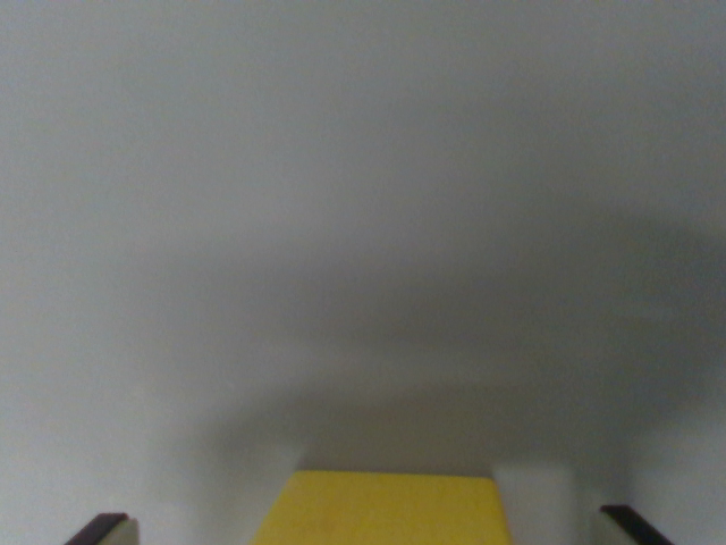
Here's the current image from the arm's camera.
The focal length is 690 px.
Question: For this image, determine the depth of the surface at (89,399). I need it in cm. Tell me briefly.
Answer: The distance from the camera to the surface at (89,399) is 15.1 cm.

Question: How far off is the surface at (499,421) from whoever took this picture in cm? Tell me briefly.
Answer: The surface at (499,421) lies at roughly 14.4 cm from the camera.

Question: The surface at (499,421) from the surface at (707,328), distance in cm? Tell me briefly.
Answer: Measured in 3D, the distance from the surface at (499,421) to the surface at (707,328) is 4.5 cm.

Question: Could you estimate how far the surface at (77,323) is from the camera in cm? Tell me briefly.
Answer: From the viewpoint of this photo, the surface at (77,323) is 15.0 cm away.

